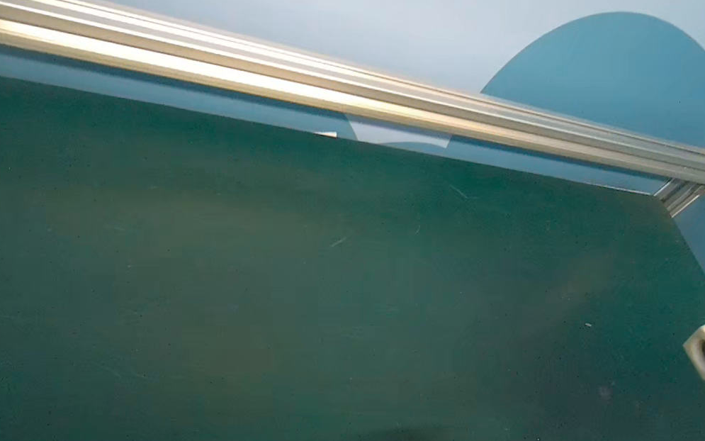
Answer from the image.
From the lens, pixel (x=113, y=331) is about 31.9 cm away.
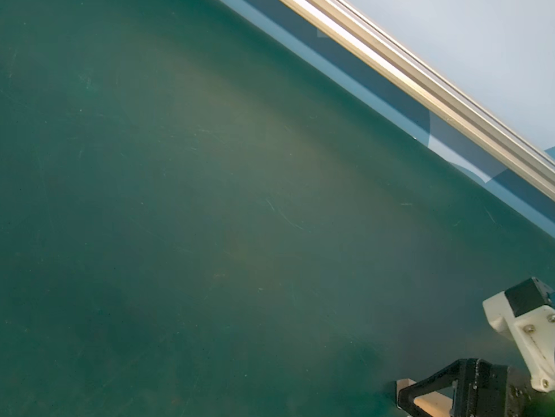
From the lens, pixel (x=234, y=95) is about 43.9 cm away.
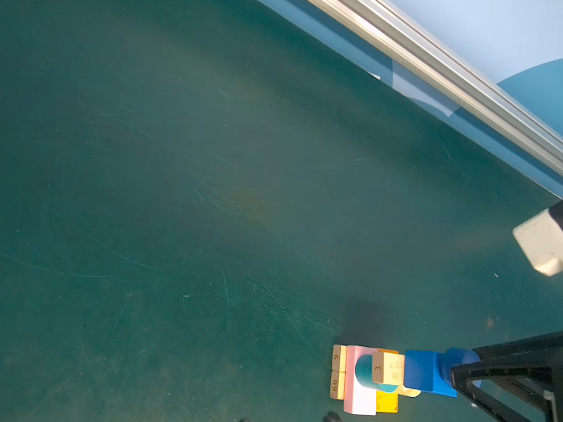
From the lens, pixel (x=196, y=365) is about 25.0 cm away.
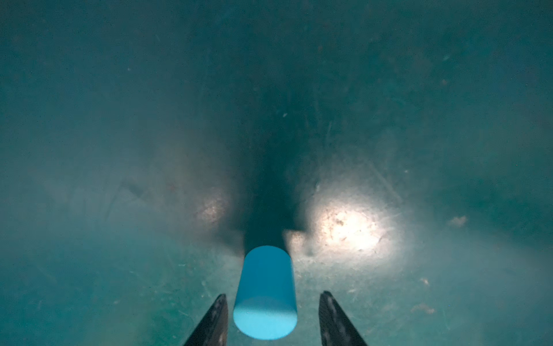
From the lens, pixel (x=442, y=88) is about 7.8 cm away.
